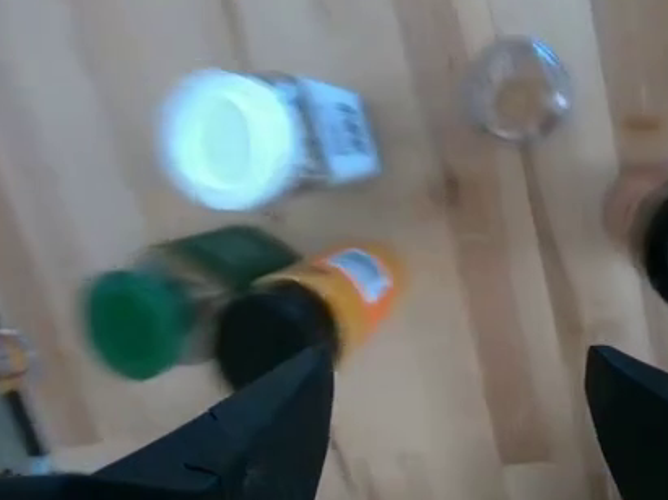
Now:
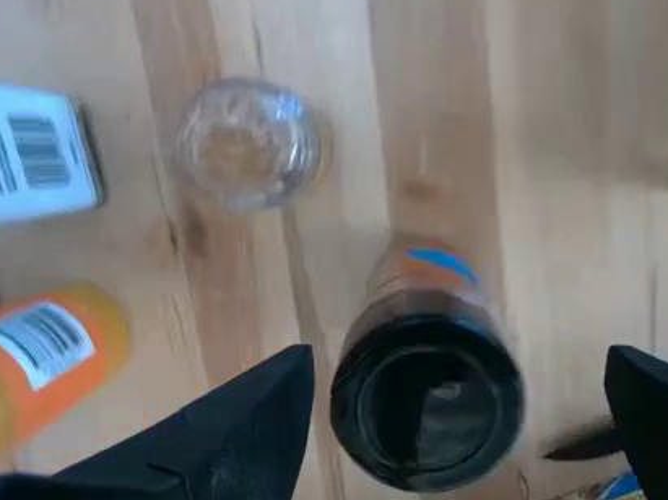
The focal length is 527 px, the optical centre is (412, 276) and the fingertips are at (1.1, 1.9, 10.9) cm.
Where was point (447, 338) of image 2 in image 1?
out of view
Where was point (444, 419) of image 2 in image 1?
out of view
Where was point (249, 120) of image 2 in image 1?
[530, 72]
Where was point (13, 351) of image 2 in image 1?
[351, 276]
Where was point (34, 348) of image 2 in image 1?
[361, 275]
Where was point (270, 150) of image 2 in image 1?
[545, 94]
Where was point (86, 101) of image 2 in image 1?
[365, 94]
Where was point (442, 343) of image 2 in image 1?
out of view
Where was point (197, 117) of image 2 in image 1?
[493, 74]
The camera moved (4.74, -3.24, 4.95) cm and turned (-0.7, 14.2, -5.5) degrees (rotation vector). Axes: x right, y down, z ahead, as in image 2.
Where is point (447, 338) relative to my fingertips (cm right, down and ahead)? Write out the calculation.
Match in image 1: out of view, so can't triangulate
Estimated depth: about 11.4 cm
Right of the camera = (x - centre x) * depth / focal length = (447 - 412) * 11.4 / 527 = 0.8 cm
Down from the camera = (y - centre y) * depth / focal length = (338 - 276) * 11.4 / 527 = 1.3 cm
From the fingertips = (right, down, depth) - fingertips = (0.8, 1.3, 11.4) - (1.1, 1.9, 10.9) = (-0.3, -0.6, 0.5) cm
If I closed now, would that point be between the fingertips? maybe
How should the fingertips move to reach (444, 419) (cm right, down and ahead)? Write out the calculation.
Match in image 1: out of view, so can't triangulate
Estimated depth: about 11.6 cm
Right of the camera = (x - centre x) * depth / focal length = (444 - 412) * 11.6 / 527 = 0.7 cm
Down from the camera = (y - centre y) * depth / focal length = (419 - 276) * 11.6 / 527 = 3.1 cm
From the fingertips = (right, down, depth) - fingertips = (0.7, 3.1, 11.6) - (1.1, 1.9, 10.9) = (-0.4, 1.2, 0.7) cm
If I closed now, would that point be between the fingertips? maybe
